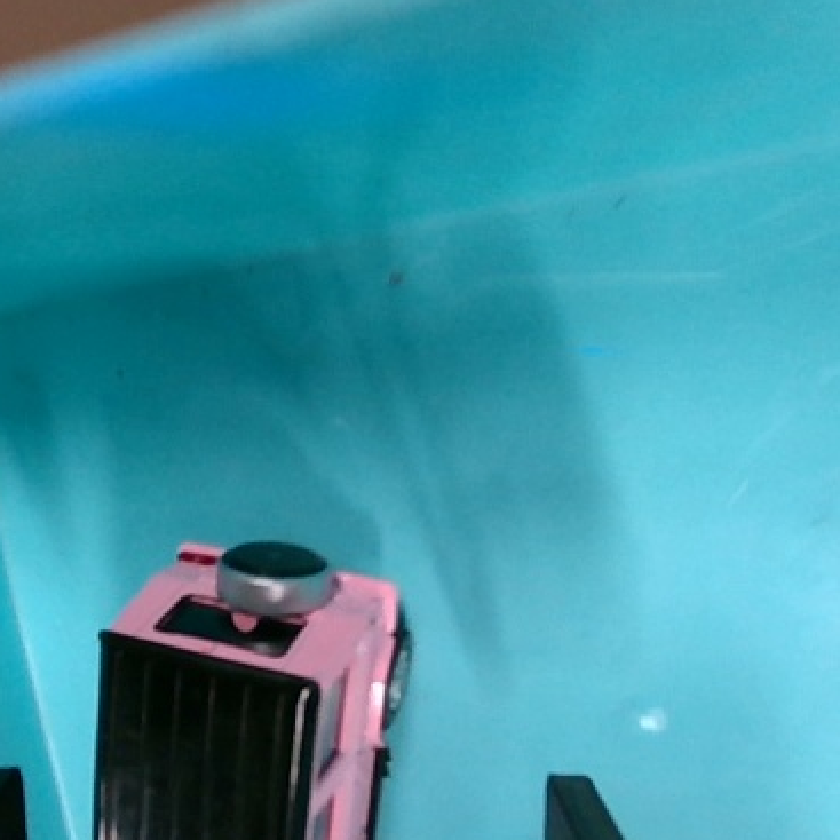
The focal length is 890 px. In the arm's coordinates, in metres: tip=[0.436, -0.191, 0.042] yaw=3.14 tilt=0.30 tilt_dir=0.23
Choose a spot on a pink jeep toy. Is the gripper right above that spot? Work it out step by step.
Pink jeep toy: pixel (243, 797)
Going straight down, the gripper lands at: (296, 787)
Offset right in the image ~ -0.011 m
Offset up in the image ~ -0.004 m
Image right, in the arm's axes = (cos(yaw), sin(yaw)) = (cos(3.14), sin(3.14)) = (-1.000, 0.002)
Image up, in the arm's axes = (-sin(yaw), cos(yaw)) = (-0.002, -1.000)
Move = offset right * image right + offset up * image up = -0.011 * (-1.000, 0.002) + (-0.004) * (-0.002, -1.000) = (0.011, 0.004) m
Goal = tip + move = (0.436, -0.191) + (0.011, 0.004) = (0.447, -0.187) m
Length of the move = sqrt(0.011**2 + 0.004**2) = 0.012 m
Lined up (within 0.02 m)? 0.012 < 0.02, so yes
